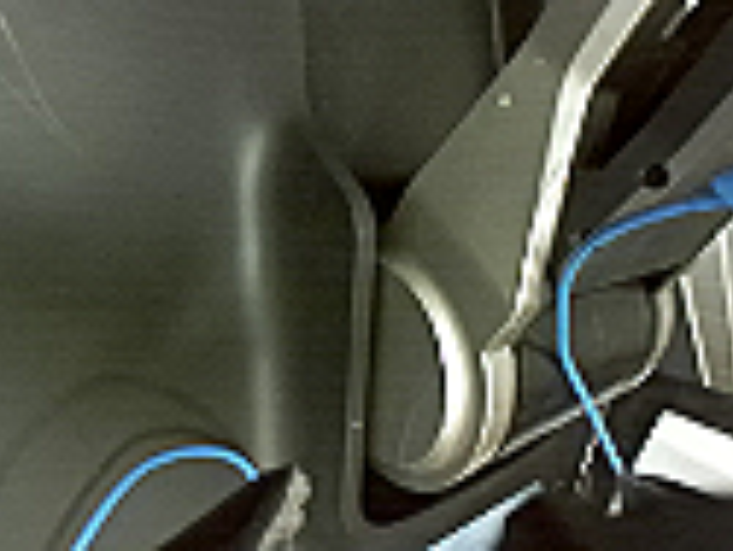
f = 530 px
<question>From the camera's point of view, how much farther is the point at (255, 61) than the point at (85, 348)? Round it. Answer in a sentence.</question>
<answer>That's about 3 cm.</answer>
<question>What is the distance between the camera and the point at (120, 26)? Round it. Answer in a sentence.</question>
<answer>The depth is 20 cm.</answer>
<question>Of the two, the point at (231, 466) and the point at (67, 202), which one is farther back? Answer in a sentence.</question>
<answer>My answer is the point at (231, 466).</answer>
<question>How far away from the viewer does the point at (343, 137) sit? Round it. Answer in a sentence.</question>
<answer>I'd estimate 30 cm.</answer>
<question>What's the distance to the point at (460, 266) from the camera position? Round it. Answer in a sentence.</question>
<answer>That's 21 cm.</answer>
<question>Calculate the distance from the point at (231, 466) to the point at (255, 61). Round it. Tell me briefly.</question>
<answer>About 18 cm, straight-line.</answer>
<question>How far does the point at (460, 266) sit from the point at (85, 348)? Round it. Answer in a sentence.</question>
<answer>It's about 15 cm.</answer>
